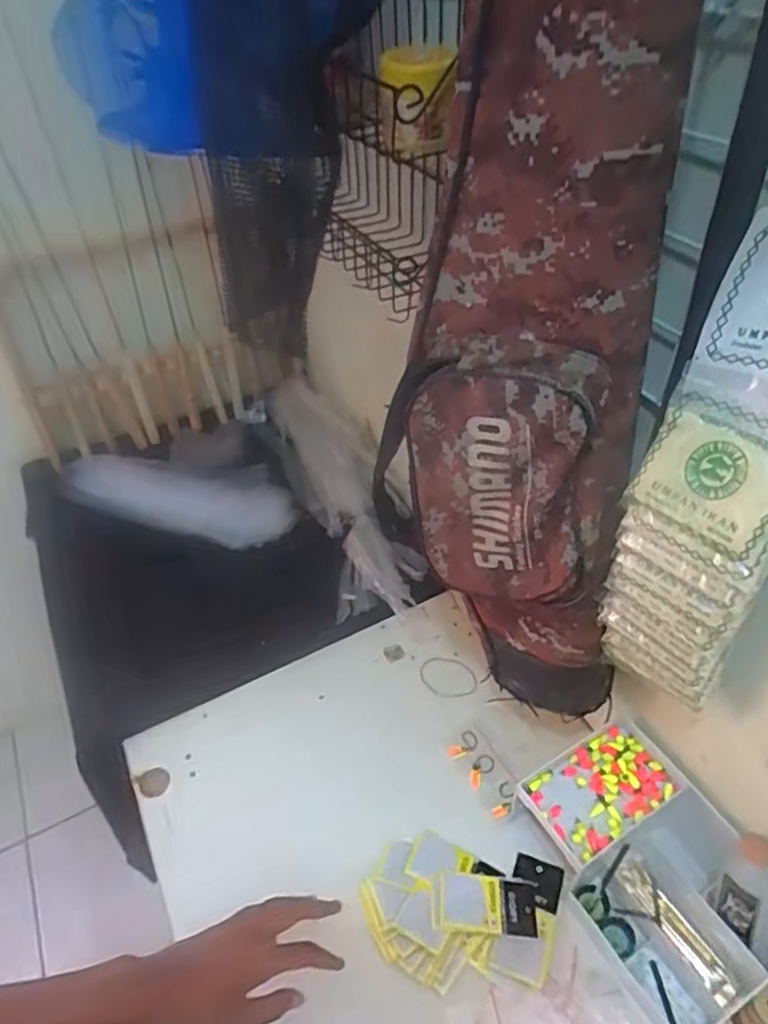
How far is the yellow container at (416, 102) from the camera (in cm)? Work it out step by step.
Edges: (415, 45), (415, 157)
Real span: about 9.0 cm
Span in pixels = 157 - 45 = 112 px
Focal length: about 640 px
Depth = focal length * real span / span in pixels = 640 * 9.0 / 112 = 51.4 cm
